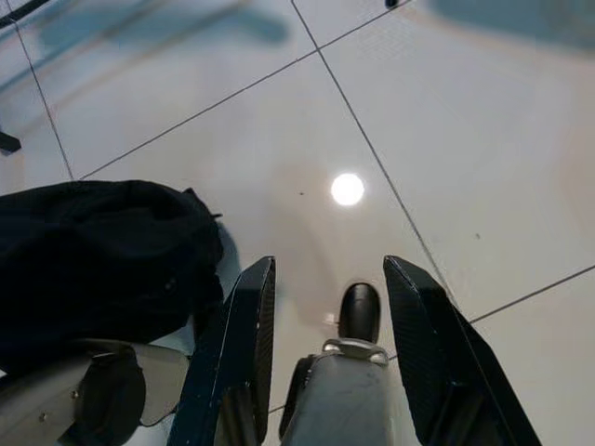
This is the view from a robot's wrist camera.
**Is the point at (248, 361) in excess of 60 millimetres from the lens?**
yes

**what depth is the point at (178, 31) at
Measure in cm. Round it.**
The camera is 83 centimetres from the point at (178, 31).

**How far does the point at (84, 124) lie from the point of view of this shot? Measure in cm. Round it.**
Approximately 83 centimetres.

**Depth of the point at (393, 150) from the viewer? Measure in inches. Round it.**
Approximately 26 inches.

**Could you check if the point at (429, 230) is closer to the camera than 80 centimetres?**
yes

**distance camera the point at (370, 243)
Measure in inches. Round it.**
It's roughly 26 inches from the lens.

